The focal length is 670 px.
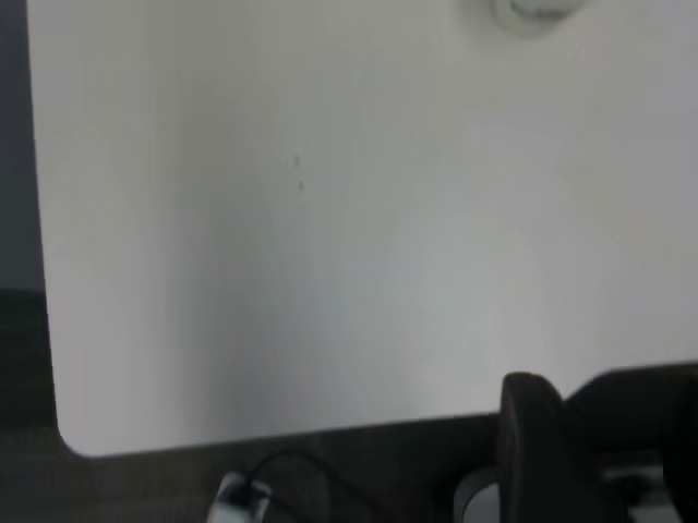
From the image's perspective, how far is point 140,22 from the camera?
22.18 inches

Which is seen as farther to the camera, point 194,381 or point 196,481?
point 196,481

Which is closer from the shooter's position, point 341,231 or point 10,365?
point 341,231

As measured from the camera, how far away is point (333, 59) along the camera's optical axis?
56.0 cm

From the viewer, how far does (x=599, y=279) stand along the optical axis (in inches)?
21.48

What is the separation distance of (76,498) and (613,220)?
1.342 m

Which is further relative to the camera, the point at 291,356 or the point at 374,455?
the point at 374,455

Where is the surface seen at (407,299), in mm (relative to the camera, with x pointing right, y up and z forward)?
(42, -24, 548)

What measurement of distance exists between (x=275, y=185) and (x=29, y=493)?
1245 mm

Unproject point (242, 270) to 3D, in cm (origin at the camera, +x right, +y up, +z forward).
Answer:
(-9.4, -0.1, 55.1)

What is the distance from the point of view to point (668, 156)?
550 mm

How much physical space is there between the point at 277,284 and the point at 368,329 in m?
0.083

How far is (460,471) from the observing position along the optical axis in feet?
4.739

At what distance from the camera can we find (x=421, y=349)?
0.545 meters

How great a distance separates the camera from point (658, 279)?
21.45 inches

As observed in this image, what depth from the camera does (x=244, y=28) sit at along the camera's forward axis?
56.2cm

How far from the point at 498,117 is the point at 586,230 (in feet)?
0.385

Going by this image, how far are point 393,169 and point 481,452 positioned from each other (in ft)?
3.406

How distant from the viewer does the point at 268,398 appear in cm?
54.6

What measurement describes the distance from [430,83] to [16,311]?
1.230 meters

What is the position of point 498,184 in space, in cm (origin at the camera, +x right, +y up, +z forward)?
(11.7, 7.0, 55.1)
